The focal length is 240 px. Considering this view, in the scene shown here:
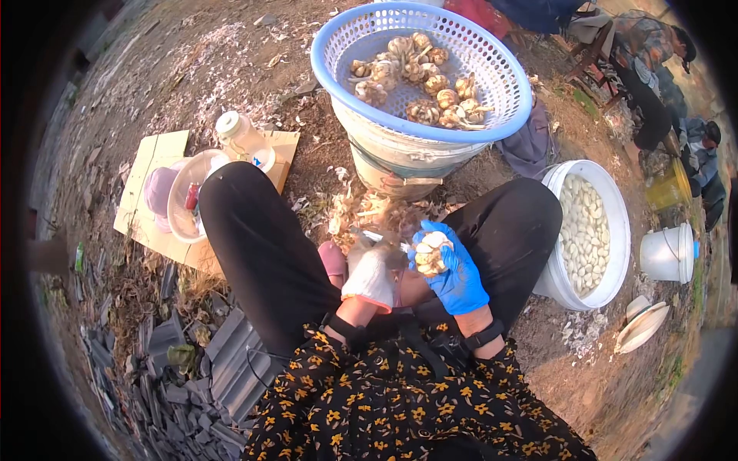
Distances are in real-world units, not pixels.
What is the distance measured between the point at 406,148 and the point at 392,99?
0.410ft

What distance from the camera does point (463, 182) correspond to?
0.71 meters

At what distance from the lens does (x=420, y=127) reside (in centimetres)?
24.6

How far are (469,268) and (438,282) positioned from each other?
2.33 inches

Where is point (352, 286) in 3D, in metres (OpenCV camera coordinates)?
(-0.053, 0.078, 0.334)

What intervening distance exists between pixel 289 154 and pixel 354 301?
0.55 m

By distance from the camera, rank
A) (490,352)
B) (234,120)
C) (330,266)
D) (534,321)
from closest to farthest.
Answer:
(490,352)
(234,120)
(330,266)
(534,321)

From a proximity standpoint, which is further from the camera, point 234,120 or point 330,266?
point 330,266

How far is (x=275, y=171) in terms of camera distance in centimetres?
64.3

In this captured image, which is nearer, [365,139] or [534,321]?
[365,139]

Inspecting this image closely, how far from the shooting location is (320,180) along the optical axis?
0.68 metres

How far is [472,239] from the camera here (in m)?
0.37

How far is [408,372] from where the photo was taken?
0.922 ft

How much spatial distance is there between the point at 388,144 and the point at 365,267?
183 mm

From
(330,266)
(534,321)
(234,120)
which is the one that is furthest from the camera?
(534,321)

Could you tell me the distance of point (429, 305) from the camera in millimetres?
374

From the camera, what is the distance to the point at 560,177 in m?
0.35

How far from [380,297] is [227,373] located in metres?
0.56

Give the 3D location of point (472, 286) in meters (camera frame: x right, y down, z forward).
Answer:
(0.115, 0.074, 0.303)

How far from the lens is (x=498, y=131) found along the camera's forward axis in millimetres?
262

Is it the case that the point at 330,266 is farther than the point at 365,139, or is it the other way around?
the point at 330,266

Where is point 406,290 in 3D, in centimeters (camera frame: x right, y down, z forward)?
(4.3, 14.3, 56.6)

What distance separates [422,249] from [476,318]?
136 mm
